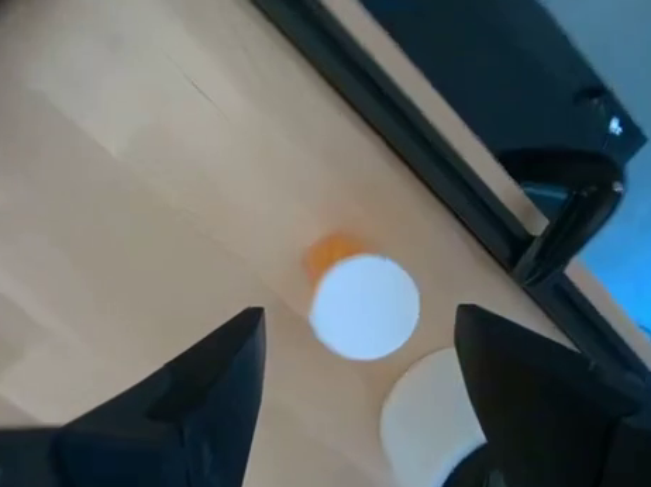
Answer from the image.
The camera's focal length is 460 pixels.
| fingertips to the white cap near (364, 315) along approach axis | 0.076 metres. |
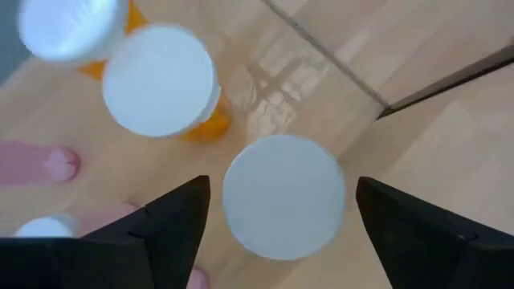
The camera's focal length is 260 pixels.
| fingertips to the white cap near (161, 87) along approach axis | 0.007 metres. |
